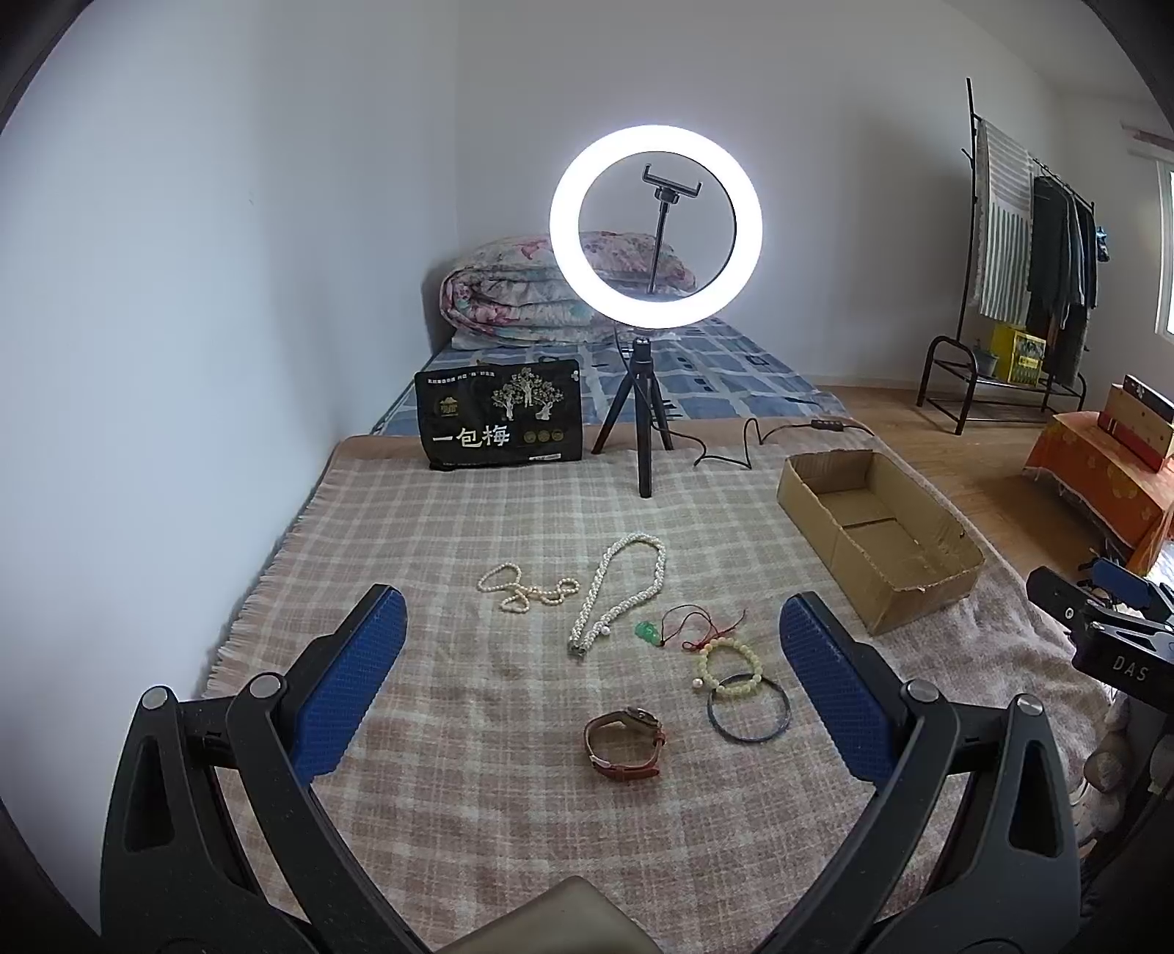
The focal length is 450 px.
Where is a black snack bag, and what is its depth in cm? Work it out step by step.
Pixel: (483, 415)
Opposite edges: (418, 420), (581, 408)
Span in pixels = √((581 - 418)² + (420 - 408)²) = 163 px
True span ≈ 23.4 cm
Distance = focal length × true span / span in pixels = 450 × 23.4 / 163 = 64.6 cm
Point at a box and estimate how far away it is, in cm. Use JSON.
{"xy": [899, 555], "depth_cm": 44.6}
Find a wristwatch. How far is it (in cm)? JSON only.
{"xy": [637, 720], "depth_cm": 29.6}
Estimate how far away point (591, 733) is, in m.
0.302
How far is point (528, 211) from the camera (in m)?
1.520
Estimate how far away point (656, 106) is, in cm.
132.2
